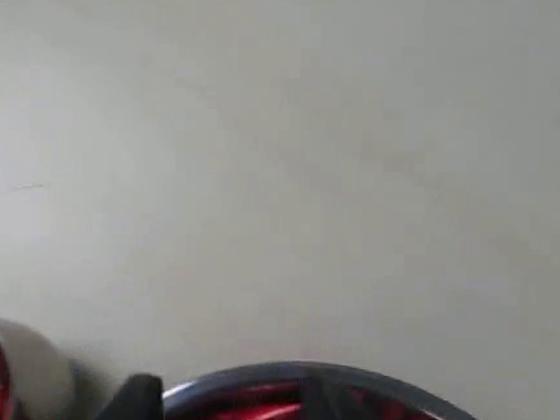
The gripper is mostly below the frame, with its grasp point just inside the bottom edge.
(1) How far in the gripper's pointing direction does the steel bowl seen at (244, 385) lie beyond the fingertips in cm?
Solution: 11.5 centimeters
